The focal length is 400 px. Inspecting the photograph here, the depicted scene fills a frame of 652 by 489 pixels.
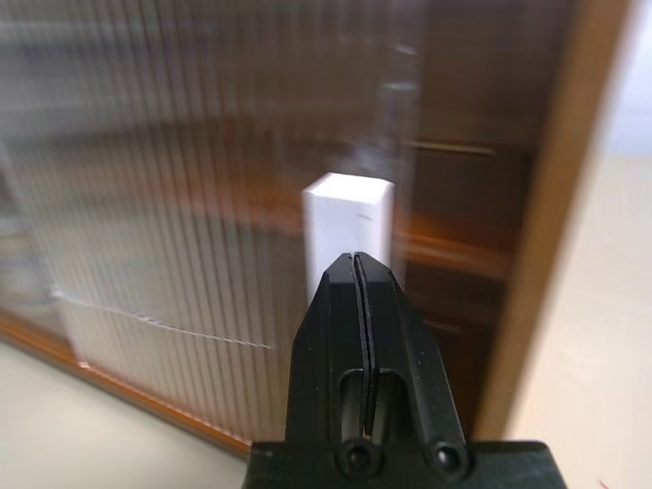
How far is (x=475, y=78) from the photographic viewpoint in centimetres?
9.2

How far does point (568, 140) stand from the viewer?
93 mm

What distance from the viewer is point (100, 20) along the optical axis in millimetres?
127

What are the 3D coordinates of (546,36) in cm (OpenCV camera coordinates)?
(4.8, -4.3, 8.4)

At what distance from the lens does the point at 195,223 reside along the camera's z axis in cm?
14.7

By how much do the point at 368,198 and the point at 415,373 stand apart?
48 mm

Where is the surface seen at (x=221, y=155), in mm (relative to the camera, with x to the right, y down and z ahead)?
(-32, -28, 130)

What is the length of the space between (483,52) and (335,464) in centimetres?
8.8

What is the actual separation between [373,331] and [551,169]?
6.1 cm

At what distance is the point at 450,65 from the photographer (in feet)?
0.304

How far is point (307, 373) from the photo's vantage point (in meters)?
0.069

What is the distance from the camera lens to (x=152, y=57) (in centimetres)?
12.5

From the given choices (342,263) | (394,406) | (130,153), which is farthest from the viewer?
(130,153)

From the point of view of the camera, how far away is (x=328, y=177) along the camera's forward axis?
11.2cm

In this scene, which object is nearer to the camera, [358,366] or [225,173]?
[358,366]

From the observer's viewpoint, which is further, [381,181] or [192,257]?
[192,257]

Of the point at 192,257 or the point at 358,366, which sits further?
the point at 192,257

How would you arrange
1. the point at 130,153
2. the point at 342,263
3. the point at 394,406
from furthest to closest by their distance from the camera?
the point at 130,153, the point at 342,263, the point at 394,406

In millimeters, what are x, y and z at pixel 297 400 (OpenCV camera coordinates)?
(-4, 26, 66)

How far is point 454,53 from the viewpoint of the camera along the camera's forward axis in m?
0.091

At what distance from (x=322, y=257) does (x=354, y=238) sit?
11mm

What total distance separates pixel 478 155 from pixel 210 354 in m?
0.138

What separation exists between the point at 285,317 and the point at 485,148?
8.7 centimetres
